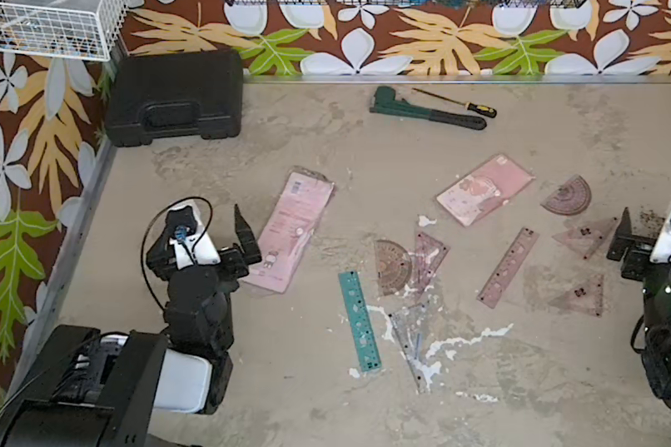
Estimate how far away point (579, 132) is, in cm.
115.2
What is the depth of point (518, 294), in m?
0.944
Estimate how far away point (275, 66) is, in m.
1.256
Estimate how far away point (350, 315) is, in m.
0.920
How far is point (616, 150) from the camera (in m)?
1.128
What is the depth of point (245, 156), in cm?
111.1
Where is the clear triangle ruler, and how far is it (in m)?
(421, 326), 0.910 m
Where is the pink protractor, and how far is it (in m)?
(393, 262), 0.979 m
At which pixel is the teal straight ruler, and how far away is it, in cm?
(352, 288), 95.0 cm
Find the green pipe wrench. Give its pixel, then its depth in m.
(387, 100), 1.179 m
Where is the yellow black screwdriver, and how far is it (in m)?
(489, 112), 1.162 m
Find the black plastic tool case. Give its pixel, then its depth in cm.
(189, 94), 118.8 cm
